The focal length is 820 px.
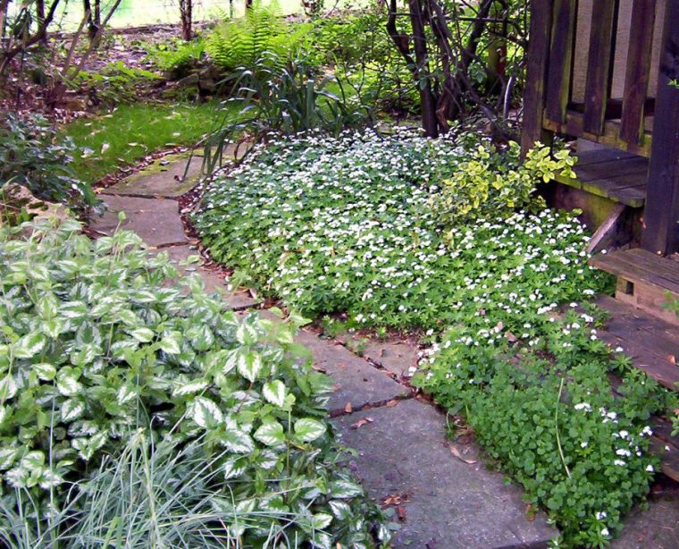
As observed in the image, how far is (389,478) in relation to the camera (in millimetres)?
3004

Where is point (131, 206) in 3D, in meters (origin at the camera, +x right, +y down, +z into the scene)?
(-1.56, -0.51, 6.14)

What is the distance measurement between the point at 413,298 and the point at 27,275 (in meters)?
1.96

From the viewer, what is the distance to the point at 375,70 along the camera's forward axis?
8258 millimetres

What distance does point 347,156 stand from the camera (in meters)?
5.88

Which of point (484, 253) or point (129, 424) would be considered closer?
point (129, 424)

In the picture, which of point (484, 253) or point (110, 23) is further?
point (110, 23)

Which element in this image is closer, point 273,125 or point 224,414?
point 224,414

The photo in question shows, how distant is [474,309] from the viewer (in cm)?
384

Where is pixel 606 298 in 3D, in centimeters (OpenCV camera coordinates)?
(127, 11, 391)

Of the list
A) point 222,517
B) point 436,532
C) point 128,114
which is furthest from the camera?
point 128,114

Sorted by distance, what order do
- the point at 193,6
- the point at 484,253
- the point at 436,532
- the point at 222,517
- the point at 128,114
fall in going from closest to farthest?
the point at 222,517 → the point at 436,532 → the point at 484,253 → the point at 128,114 → the point at 193,6

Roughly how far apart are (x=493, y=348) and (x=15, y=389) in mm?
2003

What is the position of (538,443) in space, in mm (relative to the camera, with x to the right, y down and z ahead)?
(715, 609, 2947)

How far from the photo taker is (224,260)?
5.12m

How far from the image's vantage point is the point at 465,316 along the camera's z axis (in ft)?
12.4

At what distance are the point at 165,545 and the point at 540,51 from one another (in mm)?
3683

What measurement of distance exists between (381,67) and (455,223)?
13.3 feet

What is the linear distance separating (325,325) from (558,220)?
56.6 inches

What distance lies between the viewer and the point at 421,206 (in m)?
4.89

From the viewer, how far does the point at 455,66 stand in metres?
6.14

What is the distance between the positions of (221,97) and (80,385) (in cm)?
785

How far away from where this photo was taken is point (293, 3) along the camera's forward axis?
1475 cm
